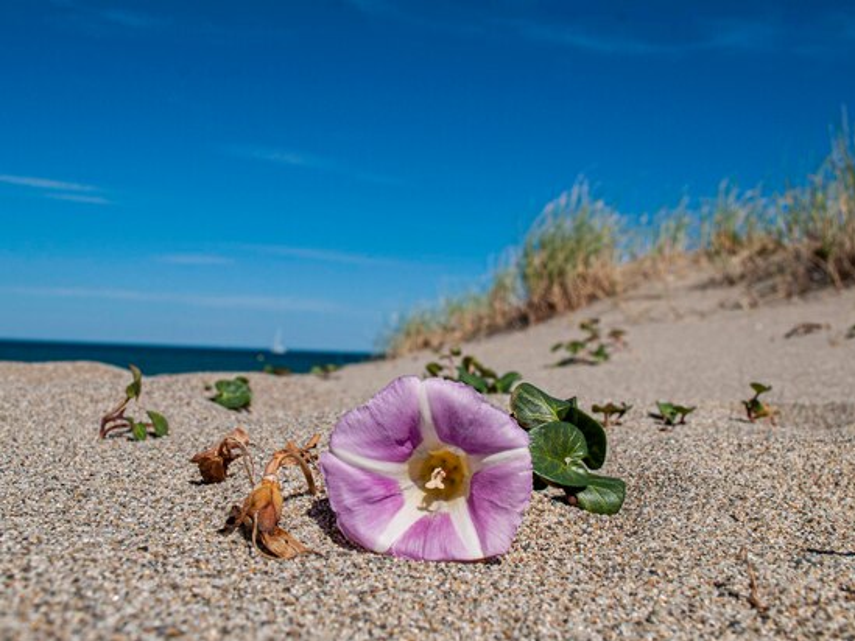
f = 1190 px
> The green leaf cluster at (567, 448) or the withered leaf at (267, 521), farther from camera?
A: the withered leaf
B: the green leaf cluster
B
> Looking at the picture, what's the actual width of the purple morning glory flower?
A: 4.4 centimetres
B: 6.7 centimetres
A
